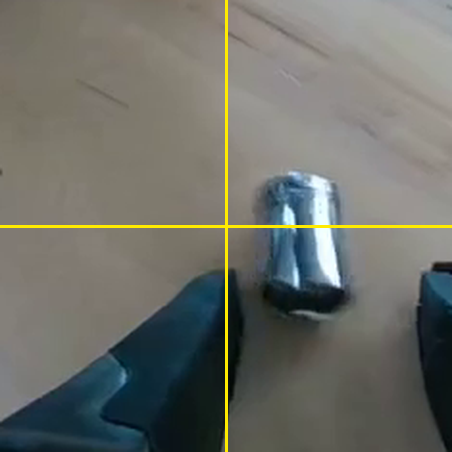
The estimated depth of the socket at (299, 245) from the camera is 105 mm.
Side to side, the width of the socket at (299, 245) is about 15 mm.
